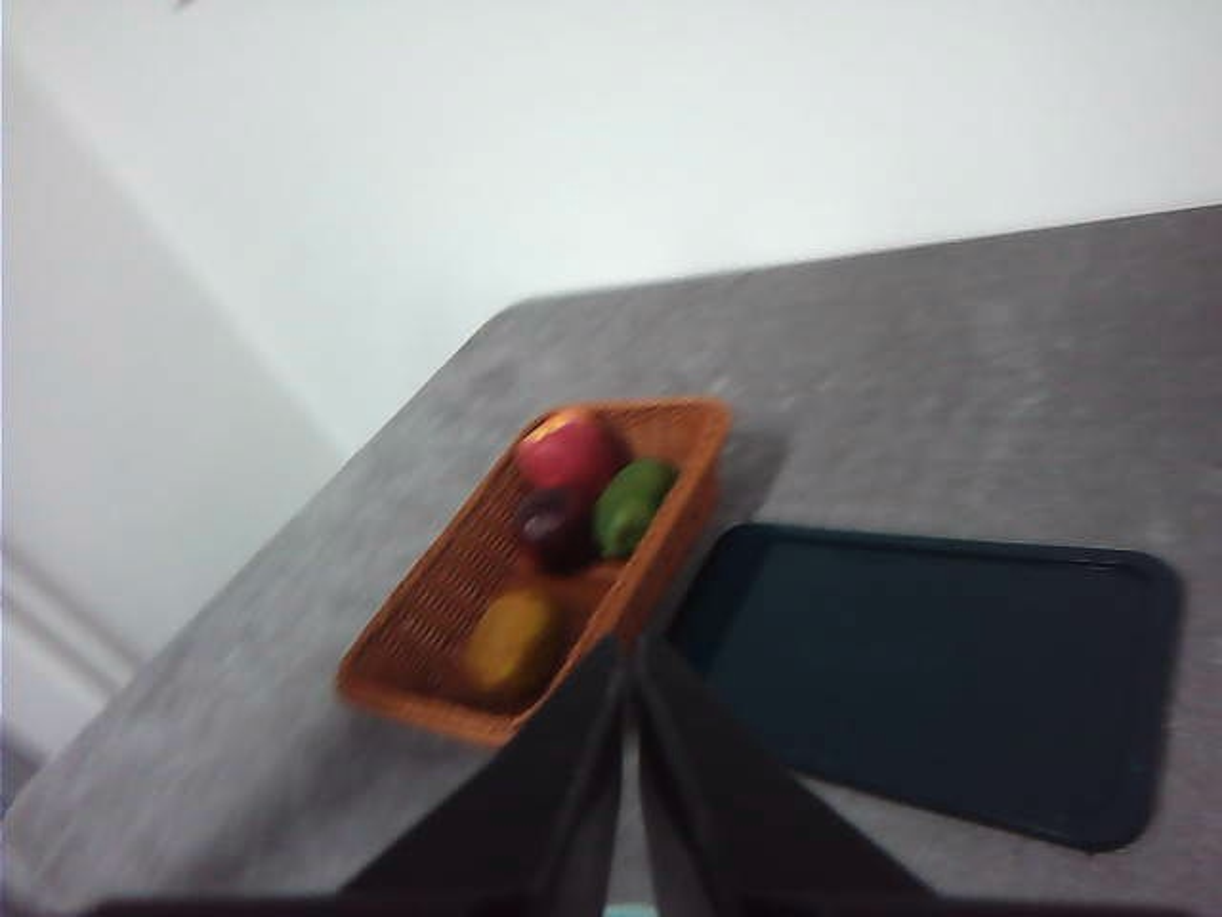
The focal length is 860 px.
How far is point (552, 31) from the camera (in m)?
0.815
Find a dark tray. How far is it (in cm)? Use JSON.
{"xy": [974, 679], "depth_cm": 43.3}
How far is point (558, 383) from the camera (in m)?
0.878
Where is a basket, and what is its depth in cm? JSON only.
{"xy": [401, 669], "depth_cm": 58.5}
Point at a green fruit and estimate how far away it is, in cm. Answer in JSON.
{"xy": [634, 495], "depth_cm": 57.3}
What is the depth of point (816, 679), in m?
0.473
